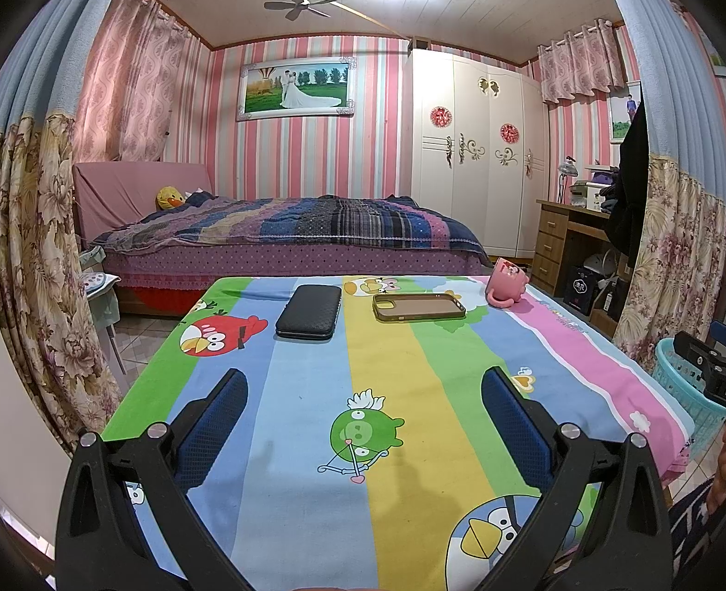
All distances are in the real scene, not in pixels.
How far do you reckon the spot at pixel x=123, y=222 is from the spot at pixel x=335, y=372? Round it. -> Going straight from the spot at pixel x=123, y=222 to the spot at pixel x=335, y=372 covers 206 centimetres.
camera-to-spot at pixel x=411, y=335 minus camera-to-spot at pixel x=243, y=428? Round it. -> The depth gap between the spot at pixel x=243, y=428 and the farther spot at pixel x=411, y=335 is 17 centimetres.
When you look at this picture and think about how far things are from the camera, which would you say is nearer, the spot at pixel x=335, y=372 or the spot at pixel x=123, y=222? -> Of the two, the spot at pixel x=335, y=372 and the spot at pixel x=123, y=222, the one nearest the camera is the spot at pixel x=335, y=372.
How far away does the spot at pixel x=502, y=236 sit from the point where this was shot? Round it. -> Along the camera's viewing axis, the spot at pixel x=502, y=236 is 265 centimetres out.
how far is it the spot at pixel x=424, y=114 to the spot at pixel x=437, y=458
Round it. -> Straight-line distance, the spot at pixel x=424, y=114 to the spot at pixel x=437, y=458: 275 centimetres.
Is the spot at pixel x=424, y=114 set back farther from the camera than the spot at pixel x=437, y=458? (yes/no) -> yes
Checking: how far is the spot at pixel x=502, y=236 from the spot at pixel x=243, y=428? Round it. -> The distance from the spot at pixel x=502, y=236 to the spot at pixel x=243, y=428 is 297 centimetres.
